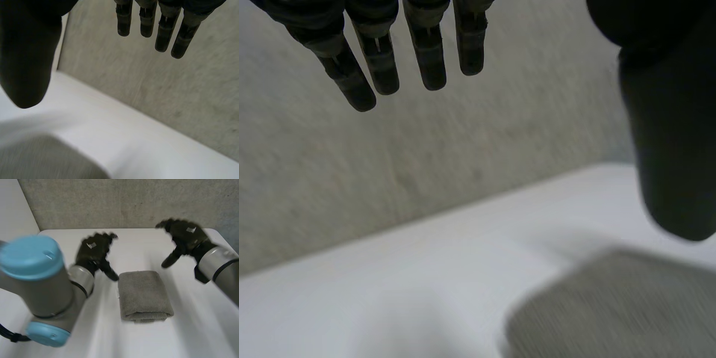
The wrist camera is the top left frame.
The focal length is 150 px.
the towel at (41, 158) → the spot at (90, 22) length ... 73.8 centimetres
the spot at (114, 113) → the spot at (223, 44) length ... 49.1 centimetres
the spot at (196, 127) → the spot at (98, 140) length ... 42.8 centimetres
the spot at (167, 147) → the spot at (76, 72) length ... 66.1 centimetres
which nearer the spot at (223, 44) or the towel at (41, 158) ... the towel at (41, 158)
